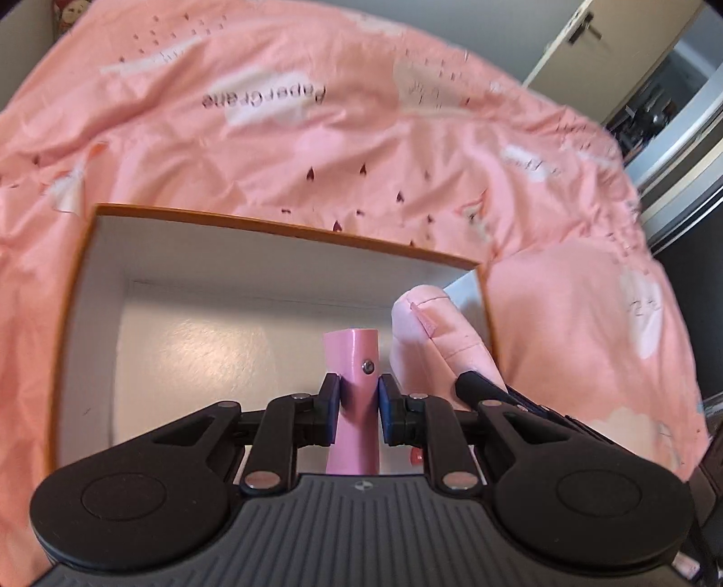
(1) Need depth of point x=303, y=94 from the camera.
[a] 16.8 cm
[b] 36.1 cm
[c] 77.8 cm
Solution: [b]
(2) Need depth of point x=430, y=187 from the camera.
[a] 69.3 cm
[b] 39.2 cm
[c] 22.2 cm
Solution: [b]
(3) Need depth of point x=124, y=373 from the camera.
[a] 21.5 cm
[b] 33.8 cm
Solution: [a]
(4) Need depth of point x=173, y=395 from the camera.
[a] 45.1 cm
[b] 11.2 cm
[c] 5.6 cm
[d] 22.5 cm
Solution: [d]
